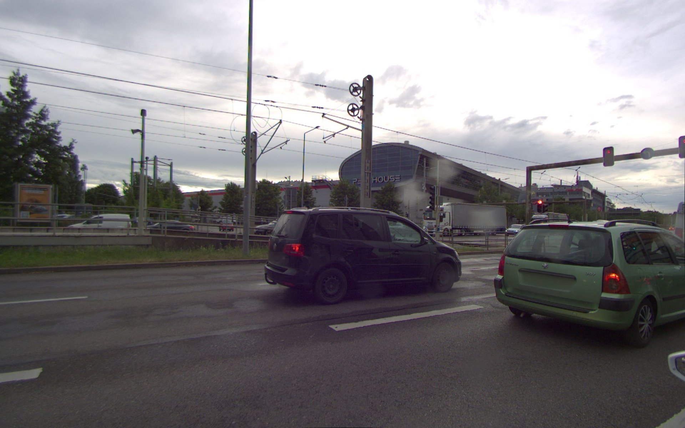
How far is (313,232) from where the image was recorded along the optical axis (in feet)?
19.6

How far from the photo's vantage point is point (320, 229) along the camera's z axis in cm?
611

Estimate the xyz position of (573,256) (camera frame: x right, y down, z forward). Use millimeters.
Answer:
(2881, 486, 4430)

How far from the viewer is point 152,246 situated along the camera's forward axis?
11674mm

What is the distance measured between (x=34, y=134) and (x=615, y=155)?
136 ft

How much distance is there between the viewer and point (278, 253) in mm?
5629

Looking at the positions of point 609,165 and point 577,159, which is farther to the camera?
point 577,159

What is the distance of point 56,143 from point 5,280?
31.0 metres

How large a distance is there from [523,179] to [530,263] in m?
22.3

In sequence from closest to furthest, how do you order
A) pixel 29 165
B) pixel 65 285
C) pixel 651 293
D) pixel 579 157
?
pixel 651 293
pixel 65 285
pixel 579 157
pixel 29 165

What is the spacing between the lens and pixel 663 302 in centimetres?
485

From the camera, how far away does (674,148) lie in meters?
17.6

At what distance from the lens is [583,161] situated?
21.4 m

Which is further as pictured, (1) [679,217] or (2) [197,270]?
(1) [679,217]

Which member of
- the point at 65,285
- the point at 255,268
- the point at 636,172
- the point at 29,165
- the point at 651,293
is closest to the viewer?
the point at 651,293

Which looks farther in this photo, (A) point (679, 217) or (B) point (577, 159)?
(B) point (577, 159)

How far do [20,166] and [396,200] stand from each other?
172 ft

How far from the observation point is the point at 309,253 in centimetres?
592

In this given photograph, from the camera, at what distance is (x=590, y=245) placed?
430 centimetres

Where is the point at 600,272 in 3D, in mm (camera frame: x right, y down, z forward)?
(2972, 628, 4092)

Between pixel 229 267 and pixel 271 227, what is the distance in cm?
438

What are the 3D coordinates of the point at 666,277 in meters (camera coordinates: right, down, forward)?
(4.36, 0.80, 4.76)

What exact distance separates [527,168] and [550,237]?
22.3m
